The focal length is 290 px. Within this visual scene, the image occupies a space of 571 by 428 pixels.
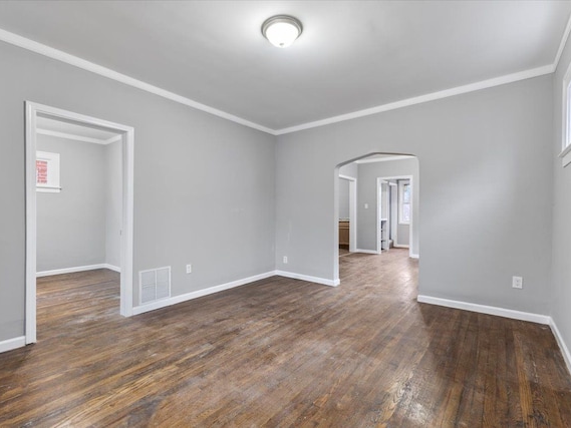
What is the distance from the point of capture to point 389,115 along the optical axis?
411 centimetres

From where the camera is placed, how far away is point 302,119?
472 cm

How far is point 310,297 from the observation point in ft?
13.3

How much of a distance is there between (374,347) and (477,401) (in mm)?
834

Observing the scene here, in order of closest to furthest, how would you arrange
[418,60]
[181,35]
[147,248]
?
[181,35] < [418,60] < [147,248]

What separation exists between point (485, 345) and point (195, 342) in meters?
2.59

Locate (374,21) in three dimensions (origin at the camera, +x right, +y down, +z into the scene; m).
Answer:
(0.69, -1.50, 2.29)

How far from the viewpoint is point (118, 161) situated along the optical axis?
5571 mm

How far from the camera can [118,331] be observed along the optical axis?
2.84 metres

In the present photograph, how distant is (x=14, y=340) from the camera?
244 centimetres

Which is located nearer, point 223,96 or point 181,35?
point 181,35

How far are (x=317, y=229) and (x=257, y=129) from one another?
1.96 metres

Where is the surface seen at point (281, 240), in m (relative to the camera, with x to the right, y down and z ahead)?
(-0.08, 0.47, 5.32)

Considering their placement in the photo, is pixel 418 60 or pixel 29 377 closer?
pixel 29 377

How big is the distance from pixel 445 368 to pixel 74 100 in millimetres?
4020

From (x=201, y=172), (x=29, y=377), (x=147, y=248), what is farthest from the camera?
(x=201, y=172)

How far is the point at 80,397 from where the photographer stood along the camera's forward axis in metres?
1.84

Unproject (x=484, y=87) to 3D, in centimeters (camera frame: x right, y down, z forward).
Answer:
(227, -145, 343)

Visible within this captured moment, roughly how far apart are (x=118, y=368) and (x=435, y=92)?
14.3ft

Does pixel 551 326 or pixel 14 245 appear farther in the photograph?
pixel 551 326

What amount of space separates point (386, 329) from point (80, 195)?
584 centimetres

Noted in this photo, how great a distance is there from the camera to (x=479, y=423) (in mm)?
1689

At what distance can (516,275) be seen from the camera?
329cm
